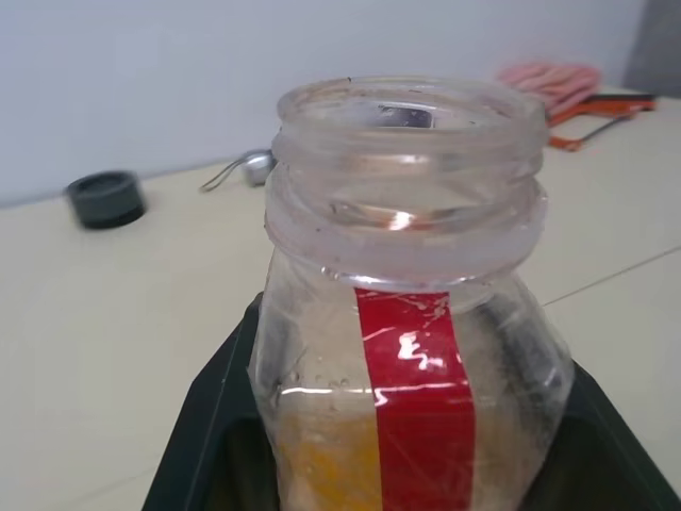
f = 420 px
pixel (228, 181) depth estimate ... 48.6 centimetres.
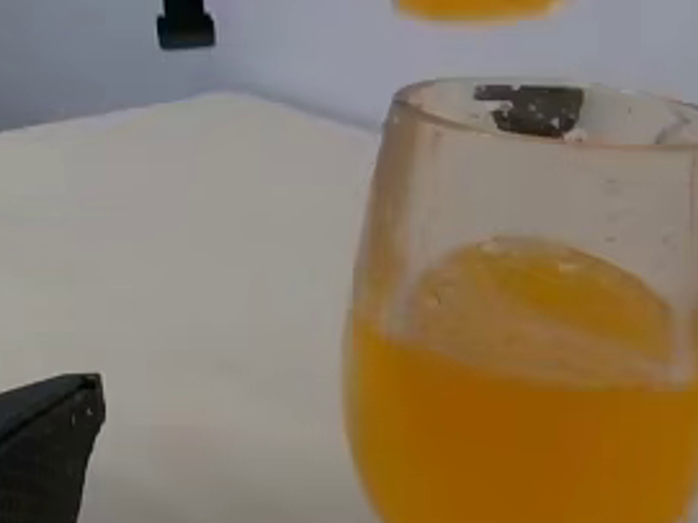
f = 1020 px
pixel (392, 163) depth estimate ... 19.1 centimetres.
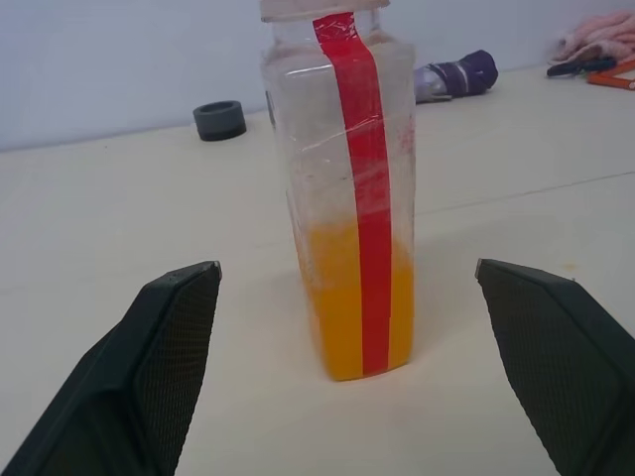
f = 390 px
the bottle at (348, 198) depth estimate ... 13.3 centimetres.
